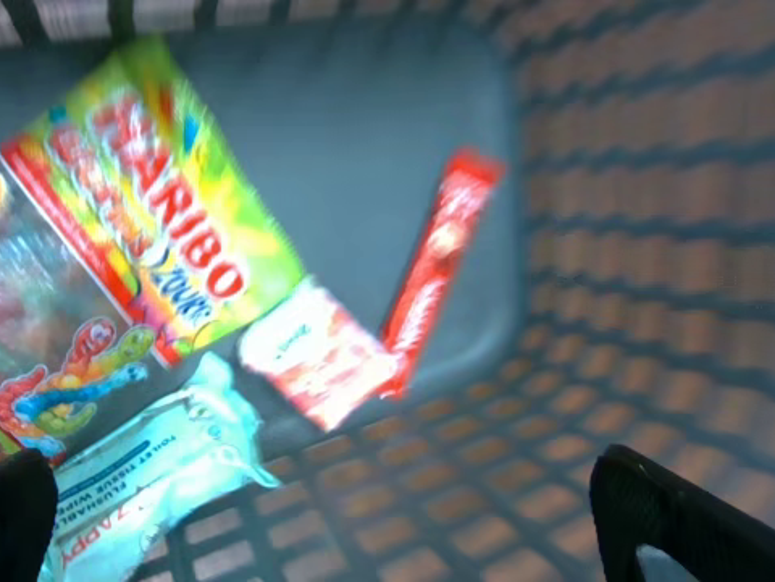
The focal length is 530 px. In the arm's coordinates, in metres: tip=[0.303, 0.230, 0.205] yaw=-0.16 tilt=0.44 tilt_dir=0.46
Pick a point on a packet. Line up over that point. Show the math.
Packet: pixel (309, 346)
Where the gripper would land: (194, 289)
Offset right in the picture ≈ 0.063 m
Offset up in the picture ≈ -0.038 m
Picture right, in the arm's axes = (cos(yaw), sin(yaw)) = (cos(-0.16), sin(-0.16)) = (0.987, -0.159)
Picture up, in the arm's axes = (-sin(yaw), cos(yaw)) = (0.159, 0.987)
Move = offset right · picture right + offset up · picture up = 0.063 · (0.987, -0.159) + (-0.038) · (0.159, 0.987) = (0.056, -0.048) m
New position = tip + move = (0.303, 0.230) + (0.056, -0.048) = (0.359, 0.182) m
Distance to move = √(0.056² + (-0.048)²) = 0.074 m
Lined up before moving (within 0.02 m)? 0.074 ≥ 0.02, so no
